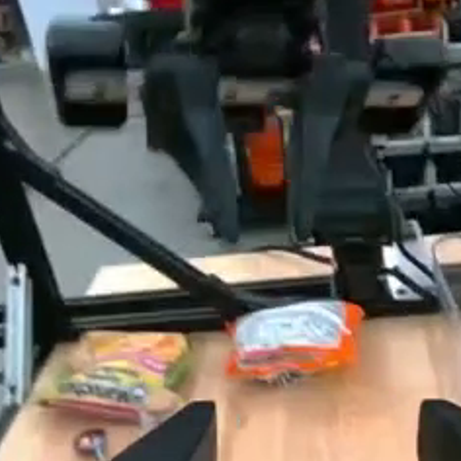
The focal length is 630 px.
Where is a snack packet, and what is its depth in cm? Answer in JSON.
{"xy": [293, 338], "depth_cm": 60.9}
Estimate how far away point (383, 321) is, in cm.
69.3
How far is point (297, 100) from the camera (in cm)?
29.8
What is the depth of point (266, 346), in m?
0.611
